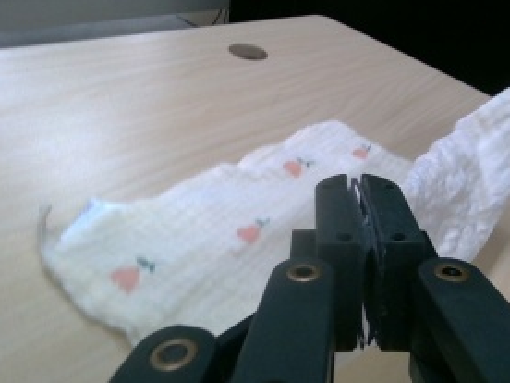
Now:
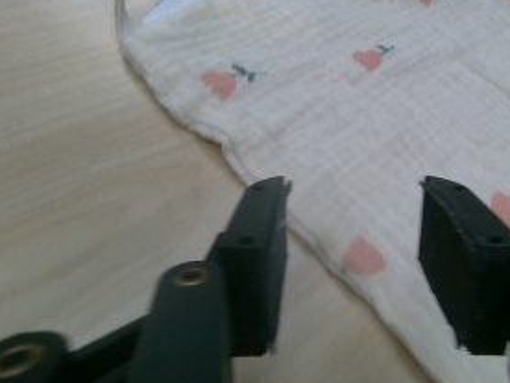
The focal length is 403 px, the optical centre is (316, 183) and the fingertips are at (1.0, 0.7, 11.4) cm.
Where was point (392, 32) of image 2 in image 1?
[268, 206]
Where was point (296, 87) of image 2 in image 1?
[189, 269]
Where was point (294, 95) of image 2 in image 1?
[188, 276]
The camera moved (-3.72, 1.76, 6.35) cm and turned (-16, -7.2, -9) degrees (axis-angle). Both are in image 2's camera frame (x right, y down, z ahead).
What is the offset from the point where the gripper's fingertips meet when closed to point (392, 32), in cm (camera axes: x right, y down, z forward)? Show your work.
Match in image 1: (268, 206)
Lens distortion: small
Without the rotation = (268, 206) rotated by (16, 7.2, 9) degrees = (324, 88)
Shift in x = 324 − 392 = -68 px
Pixels from centre = 324 − 316 = 8 px
Depth = (focal length × move right − pixels from centre × move ahead) / shift = (403 × (-3.72) − 8 × 6.35) / (-68) = (-1499.16 − 50.8) / (-68) = -1549.96 / (-68) = 22.8 cm
Right of the camera = (x − centre x) × depth / focal length = (392 − 316) × 22.8 / 403 = 4.3 cm
Down from the camera = (y − centre y) × depth / focal length = (32 − 183) × 22.8 / 403 = -8.5 cm
Offset = (right, down, depth) − fingertips = (4.3, -8.5, 22.8) − (1.0, 0.7, 11.4) = (3.3, -9.2, 11.4) cm
Between the fingers? no
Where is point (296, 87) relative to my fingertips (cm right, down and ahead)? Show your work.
Match in image 1: (189, 269)
Lens distortion: small
Without the rotation = (189, 269) rotated by (16, 7.2, 9) degrees = (242, 139)
Shift in x = 242 − 296 = -54 px
Pixels from centre = 242 − 316 = -74 px
Depth = (focal length × move right − pixels from centre × move ahead) / shift = (403 × (-3.72) − (-74) × 6.35) / (-54) = (-1499.16 − (-469.9)) / (-54) = -1029.26 / (-54) = 19.1 cm
Right of the camera = (x − centre x) × depth / focal length = (296 − 316) × 19.1 / 403 = -0.9 cm
Down from the camera = (y − centre y) × depth / focal length = (87 − 183) × 19.1 / 403 = -4.5 cm
Offset = (right, down, depth) − fingertips = (-0.9, -4.5, 19.1) − (1.0, 0.7, 11.4) = (-1.9, -5.2, 7.7) cm
Between the fingers? no
